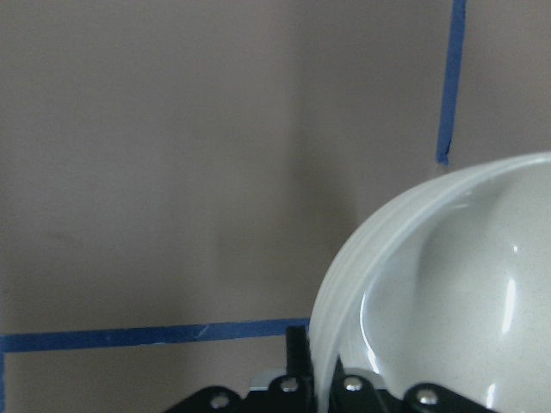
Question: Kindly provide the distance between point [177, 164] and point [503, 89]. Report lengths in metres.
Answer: Just about 0.201 metres.

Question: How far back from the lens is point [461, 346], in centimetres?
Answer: Point [461, 346] sits about 20.6 centimetres away.

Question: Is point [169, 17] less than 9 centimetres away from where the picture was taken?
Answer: no

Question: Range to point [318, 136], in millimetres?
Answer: It's roughly 222 millimetres from the lens.

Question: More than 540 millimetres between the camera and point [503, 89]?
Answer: no

